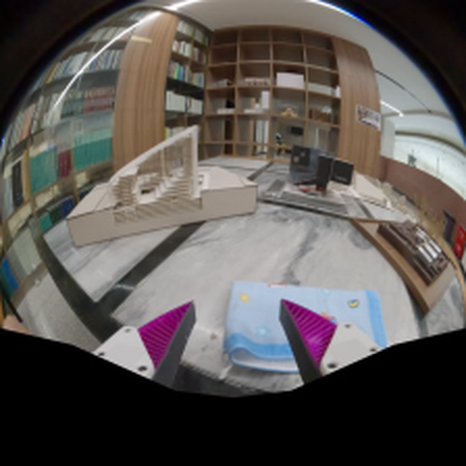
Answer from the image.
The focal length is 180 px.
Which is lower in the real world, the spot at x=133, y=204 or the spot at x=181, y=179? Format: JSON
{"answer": "spot at x=133, y=204"}

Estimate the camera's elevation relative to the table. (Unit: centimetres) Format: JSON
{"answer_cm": 22.4}

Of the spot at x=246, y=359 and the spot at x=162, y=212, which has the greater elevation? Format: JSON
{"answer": "spot at x=162, y=212"}

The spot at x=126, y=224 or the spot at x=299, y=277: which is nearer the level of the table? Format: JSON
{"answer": "spot at x=299, y=277"}

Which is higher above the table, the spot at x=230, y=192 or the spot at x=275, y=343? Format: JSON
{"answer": "spot at x=230, y=192"}

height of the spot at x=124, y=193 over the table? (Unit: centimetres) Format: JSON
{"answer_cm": 10.9}

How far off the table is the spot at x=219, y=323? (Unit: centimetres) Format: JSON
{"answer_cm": 0.0}

